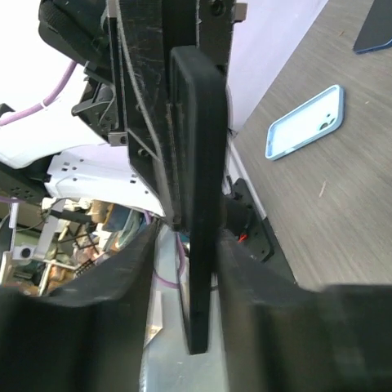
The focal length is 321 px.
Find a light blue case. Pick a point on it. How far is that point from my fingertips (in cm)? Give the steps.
Where the fingertips would meet: pixel (183, 234), depth ≈ 14.9 cm
Light blue case: pixel (305, 122), depth ≈ 51.0 cm
Ahead = object depth - fingertip depth = 51.0 - 14.9 = 36.1 cm
Right of the fingertips ≈ 18.8 cm
Down from the fingertips ≈ -13.4 cm
Total distance = √(ahead² + right² + down²) = √(36.1² + 18.8² + (-13.4)²) = 42.9 cm
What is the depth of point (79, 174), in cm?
47.6
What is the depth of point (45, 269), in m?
4.214
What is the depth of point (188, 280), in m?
0.138
